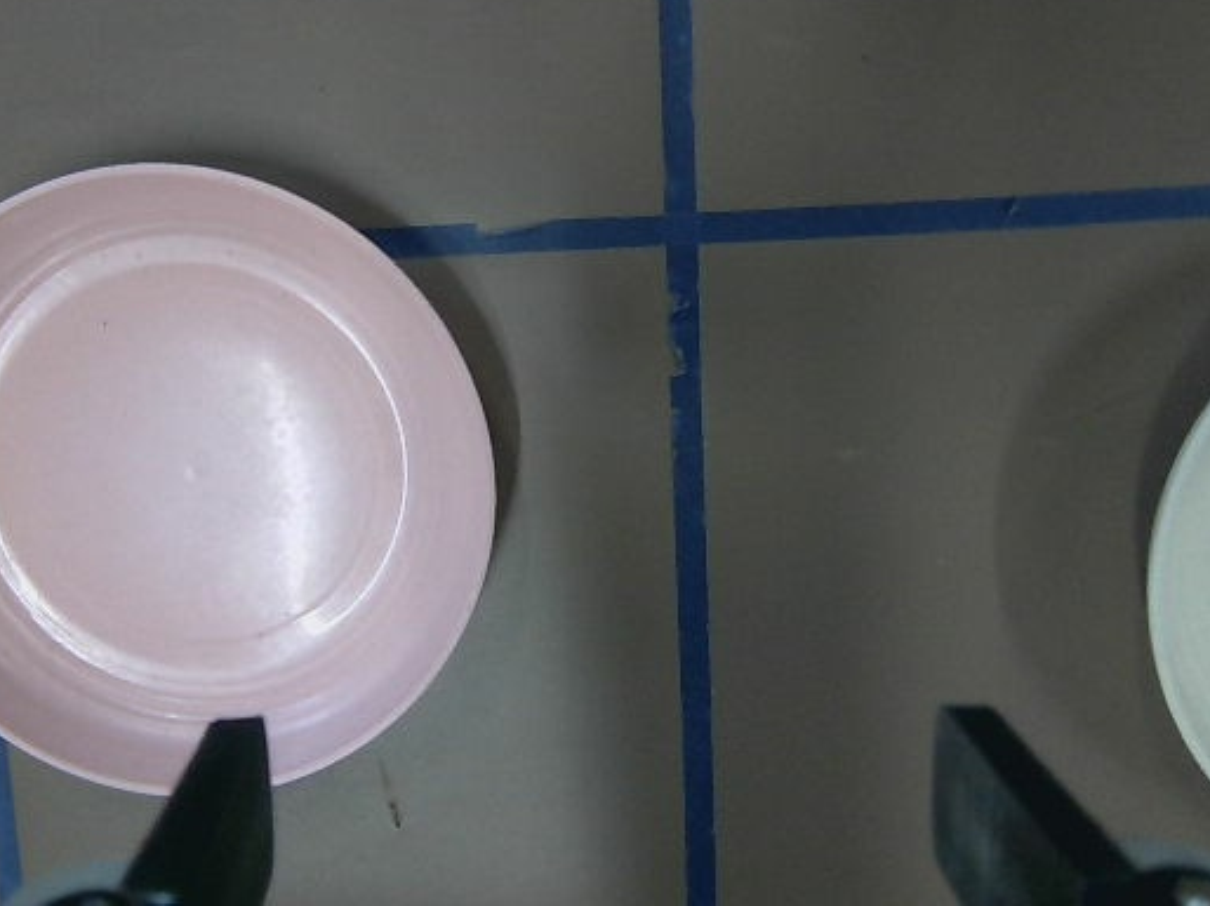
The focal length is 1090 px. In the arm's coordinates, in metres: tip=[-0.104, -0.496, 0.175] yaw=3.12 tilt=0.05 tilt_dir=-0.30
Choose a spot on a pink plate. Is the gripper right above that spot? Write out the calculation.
Pink plate: pixel (177, 464)
Going straight down, the gripper lands at: (585, 461)
Gap right in the picture ~ -0.135 m
Gap up in the picture ~ 0.001 m
Picture right, in the arm's axes = (cos(yaw), sin(yaw)) = (cos(3.12), sin(3.12)) = (-1.000, 0.022)
Picture up, in the arm's axes = (-sin(yaw), cos(yaw)) = (-0.022, -1.000)
Move = gap right * picture right + gap up * picture up = -0.135 * (-1.000, 0.022) + 0.001 * (-0.022, -1.000) = (0.135, -0.004) m
New position = tip + move = (-0.104, -0.496) + (0.135, -0.004) = (0.031, -0.500) m
Distance to move = sqrt(0.135**2 + (-0.004)**2) = 0.135 m
Lined up (within 0.02 m)? 0.135 >= 0.02, so no
